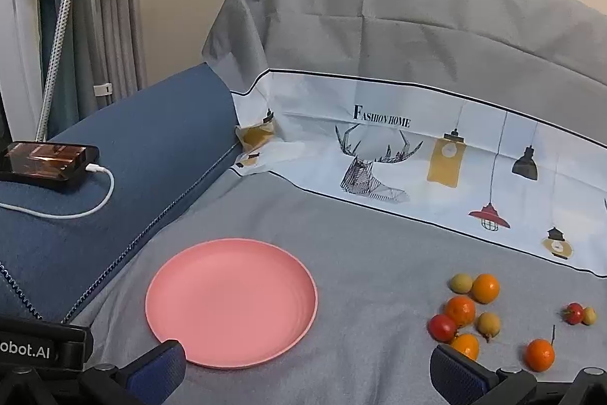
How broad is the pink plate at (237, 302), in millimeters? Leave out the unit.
194

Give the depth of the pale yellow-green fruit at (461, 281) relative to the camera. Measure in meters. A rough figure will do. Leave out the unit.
0.47

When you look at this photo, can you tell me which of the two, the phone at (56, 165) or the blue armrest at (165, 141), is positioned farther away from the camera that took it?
blue armrest

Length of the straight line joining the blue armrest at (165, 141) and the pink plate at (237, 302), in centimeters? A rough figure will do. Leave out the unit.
25

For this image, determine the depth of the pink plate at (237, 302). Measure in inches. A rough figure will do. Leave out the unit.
17

